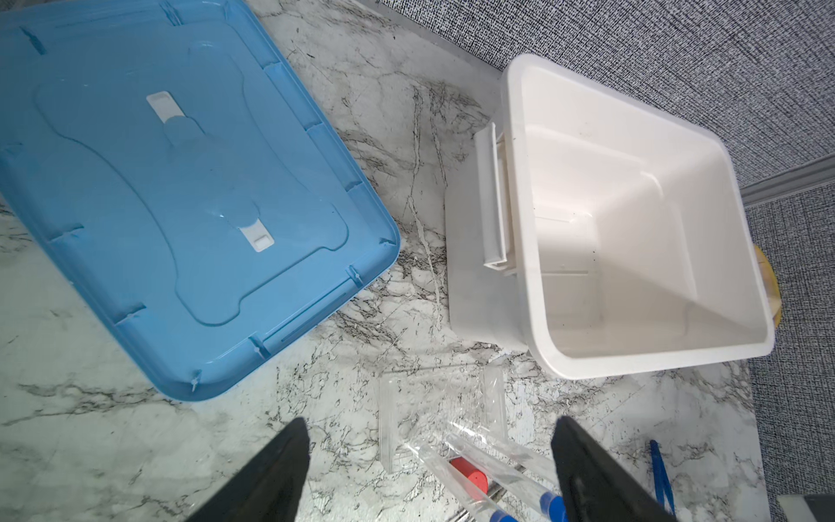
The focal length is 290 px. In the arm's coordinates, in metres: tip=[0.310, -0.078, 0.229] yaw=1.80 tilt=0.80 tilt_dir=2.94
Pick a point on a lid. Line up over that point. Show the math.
Lid: pixel (184, 183)
Going straight down, the gripper lands at: (336, 375)
Error right in the image ≈ -0.148 m
Error up in the image ≈ 0.162 m
Image right, in the arm's axes = (cos(yaw), sin(yaw)) = (cos(1.80), sin(1.80)) = (-0.227, 0.974)
Image up, in the arm's axes = (-sin(yaw), cos(yaw)) = (-0.974, -0.227)
Move = error right * image right + error up * image up = -0.148 * (-0.227, 0.974) + 0.162 * (-0.974, -0.227) = (-0.124, -0.181) m
Goal = tip + move = (0.310, -0.078) + (-0.124, -0.181) = (0.186, -0.259) m
Distance to move = sqrt((-0.124)^2 + (-0.181)^2) = 0.219 m
Lined up before moving (within 0.02 m)? 0.219 >= 0.02, so no
